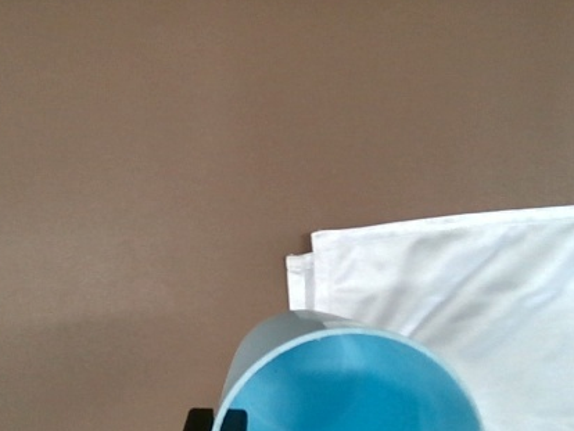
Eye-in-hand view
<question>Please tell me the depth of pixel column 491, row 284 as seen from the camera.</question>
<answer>Approximately 15.0in</answer>
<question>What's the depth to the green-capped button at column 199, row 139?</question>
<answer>I don't see a green-capped button.</answer>
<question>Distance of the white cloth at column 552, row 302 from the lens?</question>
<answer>Approximately 15.1in</answer>
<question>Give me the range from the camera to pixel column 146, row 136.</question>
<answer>Approximately 14.9in</answer>
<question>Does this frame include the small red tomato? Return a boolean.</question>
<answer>False</answer>
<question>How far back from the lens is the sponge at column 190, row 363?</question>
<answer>This photo doesn't show any sponge.</answer>
